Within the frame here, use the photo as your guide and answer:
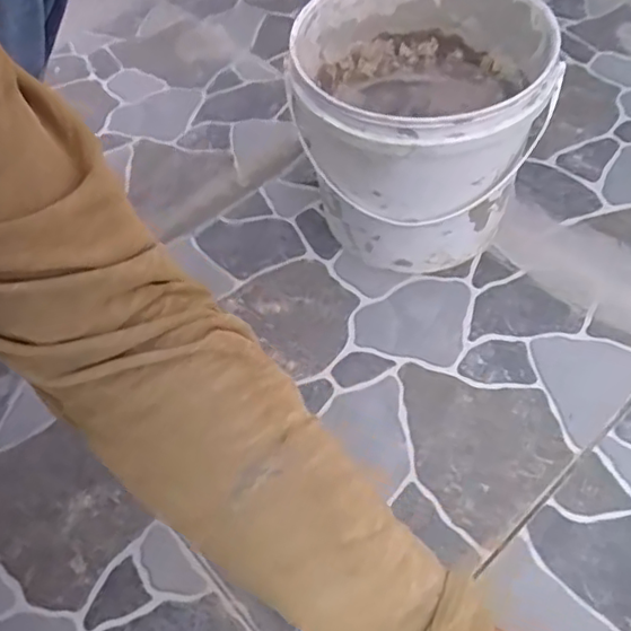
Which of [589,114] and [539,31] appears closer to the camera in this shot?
[539,31]

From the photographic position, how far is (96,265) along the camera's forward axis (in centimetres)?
27.9

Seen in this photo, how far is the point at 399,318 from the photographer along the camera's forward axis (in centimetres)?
57.7

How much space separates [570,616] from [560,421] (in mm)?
136

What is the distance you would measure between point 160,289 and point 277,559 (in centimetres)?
13.7

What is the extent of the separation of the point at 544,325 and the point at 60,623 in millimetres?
427

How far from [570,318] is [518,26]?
24.1 centimetres

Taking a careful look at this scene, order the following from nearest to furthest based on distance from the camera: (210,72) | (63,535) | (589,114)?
(63,535) < (589,114) < (210,72)

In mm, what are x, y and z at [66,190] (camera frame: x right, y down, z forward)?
(-98, -49, 261)

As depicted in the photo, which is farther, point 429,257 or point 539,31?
point 429,257

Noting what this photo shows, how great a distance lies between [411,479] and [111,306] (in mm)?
288

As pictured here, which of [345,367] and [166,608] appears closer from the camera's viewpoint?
[166,608]

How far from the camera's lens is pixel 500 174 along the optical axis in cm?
51.1

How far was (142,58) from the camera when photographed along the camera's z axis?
813 mm

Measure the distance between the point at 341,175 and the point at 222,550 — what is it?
30.4 centimetres

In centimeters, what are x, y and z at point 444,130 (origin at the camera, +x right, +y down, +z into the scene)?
(8.7, -12.5, 44.5)

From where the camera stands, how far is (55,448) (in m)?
0.533

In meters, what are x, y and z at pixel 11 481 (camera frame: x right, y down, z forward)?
(-0.234, 0.128, 0.521)

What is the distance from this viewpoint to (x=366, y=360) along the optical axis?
55.6cm

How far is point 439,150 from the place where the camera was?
0.456m

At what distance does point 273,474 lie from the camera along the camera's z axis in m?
0.312

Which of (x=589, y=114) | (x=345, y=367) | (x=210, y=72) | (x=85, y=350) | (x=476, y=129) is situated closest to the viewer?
(x=85, y=350)

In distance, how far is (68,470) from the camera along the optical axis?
1.711 ft
